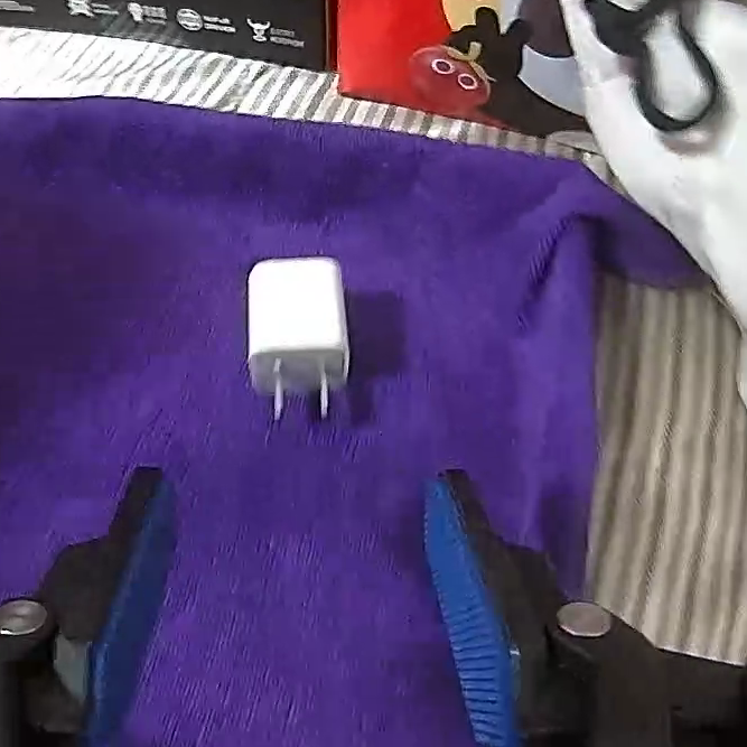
how big is the white charger plug at pixel [297, 324] lengthwise
a) 10.5 centimetres
b) 3.9 centimetres
c) 6.4 centimetres
d) 17.2 centimetres
b) 3.9 centimetres

Judging by the image, how wide do you think the white charger plug at pixel [297, 324] is?
a) 9.6 centimetres
b) 2.7 centimetres
c) 18.0 centimetres
d) 5.1 centimetres
b) 2.7 centimetres

Which one's nearer, the purple cloth at pixel [5, 314] or the white charger plug at pixel [297, 324]?
a) the white charger plug
b) the purple cloth
a) the white charger plug

